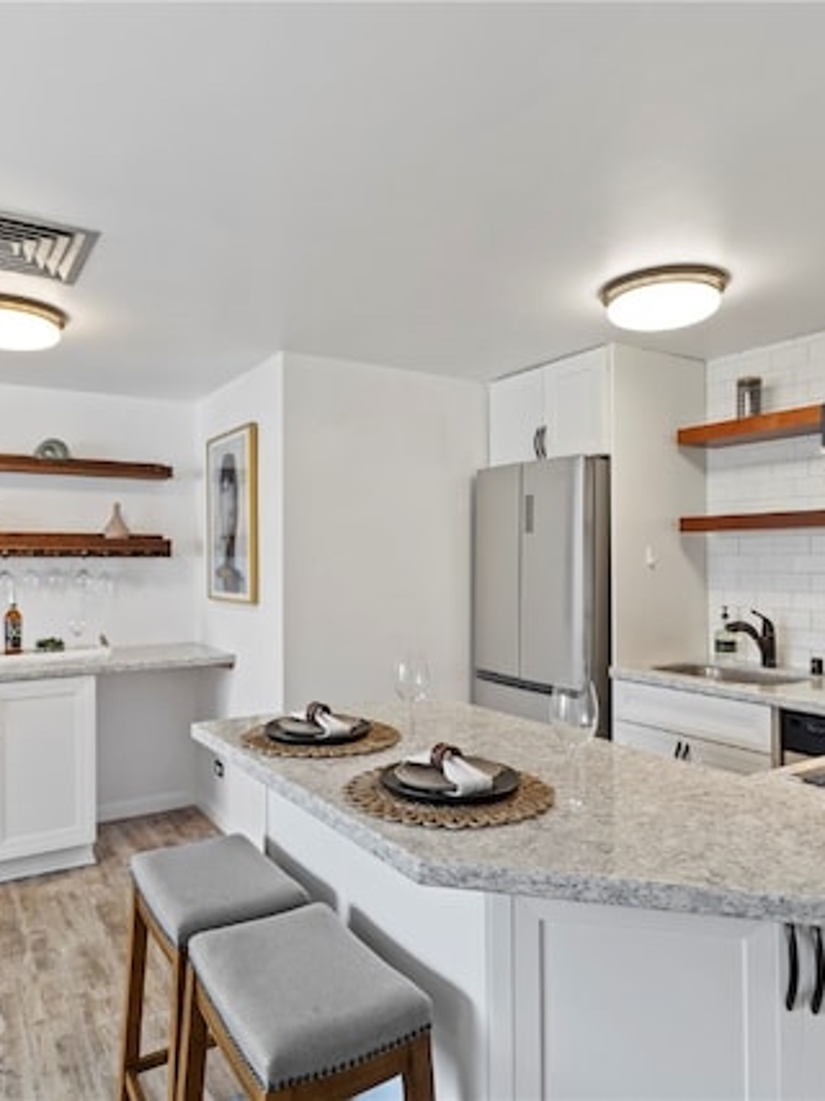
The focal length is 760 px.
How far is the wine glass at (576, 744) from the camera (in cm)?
143.2
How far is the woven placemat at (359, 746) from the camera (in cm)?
178.6
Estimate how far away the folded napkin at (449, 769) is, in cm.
139.8
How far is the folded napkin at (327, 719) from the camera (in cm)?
189.9
